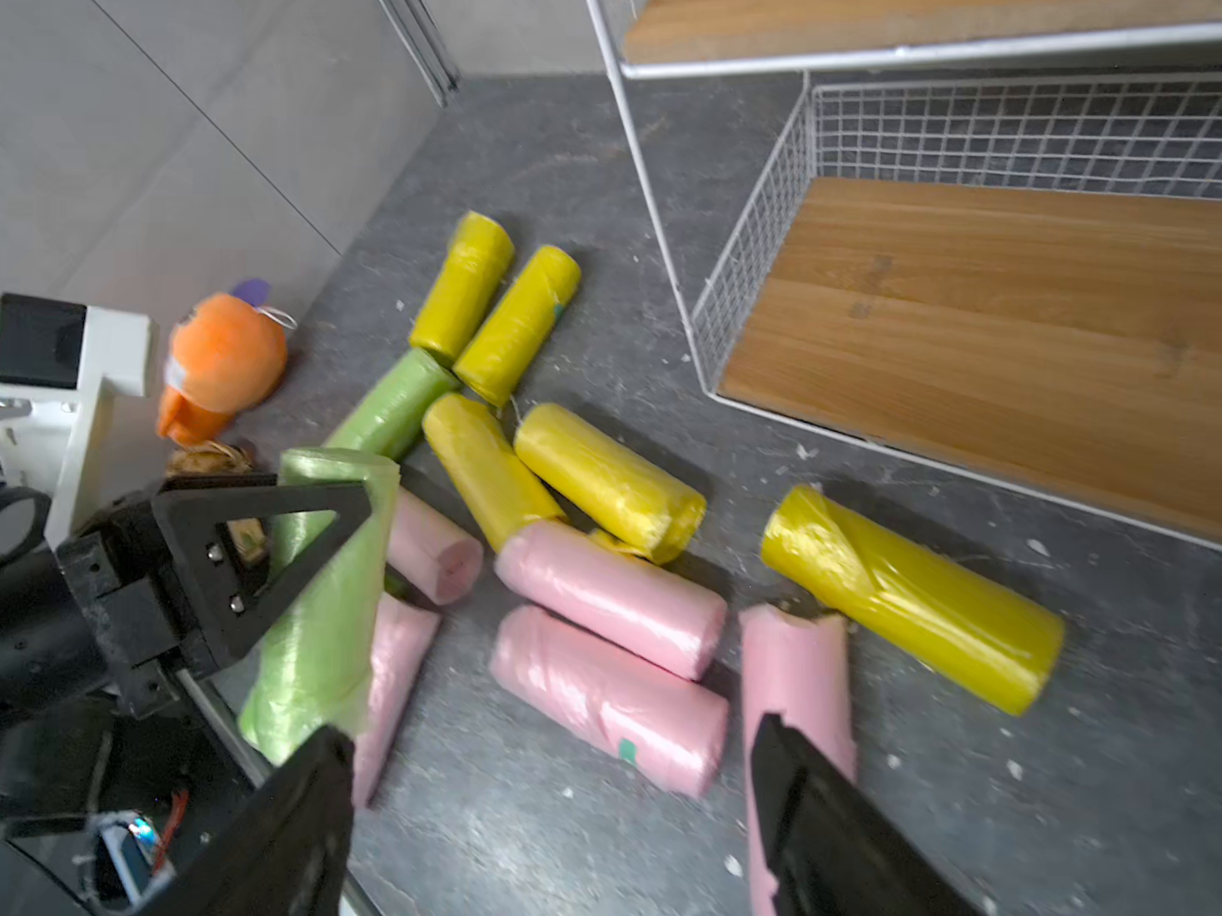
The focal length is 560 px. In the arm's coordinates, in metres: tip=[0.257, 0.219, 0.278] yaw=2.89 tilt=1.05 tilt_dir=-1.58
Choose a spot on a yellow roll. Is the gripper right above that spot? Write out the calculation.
Yellow roll: at (910, 595)
Spot straight below the gripper: (750, 776)
Error right in the picture ≈ 0.092 m
Error up in the picture ≈ 0.071 m
Picture right, in the arm's axes = (cos(yaw), sin(yaw)) = (cos(2.89), sin(2.89)) = (-0.969, 0.249)
Picture up, in the arm's axes = (-sin(yaw), cos(yaw)) = (-0.249, -0.969)
Move = error right × picture right + error up × picture up = 0.092 × (-0.969, 0.249) + 0.071 × (-0.249, -0.969) = (-0.107, -0.046) m
Target = tip + move = (0.257, 0.219) + (-0.107, -0.046) = (0.150, 0.173) m
Distance to move = √((-0.107)² + (-0.046)²) = 0.116 m
Lined up (within 0.02 m)? 0.116 ≥ 0.02, so no
